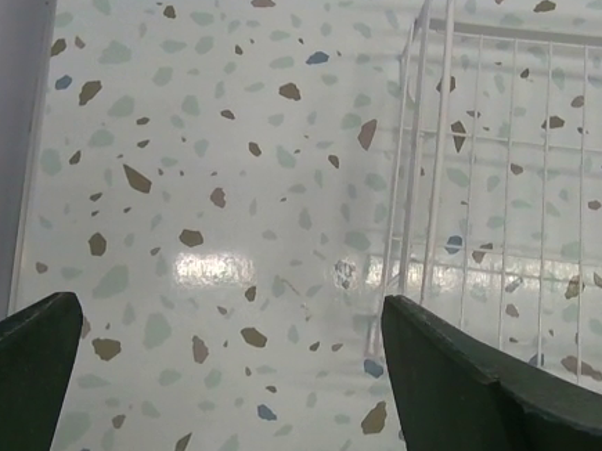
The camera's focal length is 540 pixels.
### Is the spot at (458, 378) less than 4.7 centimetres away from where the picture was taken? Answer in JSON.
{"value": false}

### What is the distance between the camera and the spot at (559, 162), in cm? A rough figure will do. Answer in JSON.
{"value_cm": 45}

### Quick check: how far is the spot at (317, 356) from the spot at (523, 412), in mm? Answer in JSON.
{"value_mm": 345}

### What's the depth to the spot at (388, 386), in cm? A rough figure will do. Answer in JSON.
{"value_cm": 41}

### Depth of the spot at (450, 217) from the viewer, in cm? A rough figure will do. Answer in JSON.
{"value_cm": 44}

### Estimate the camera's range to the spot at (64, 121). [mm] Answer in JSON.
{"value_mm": 442}

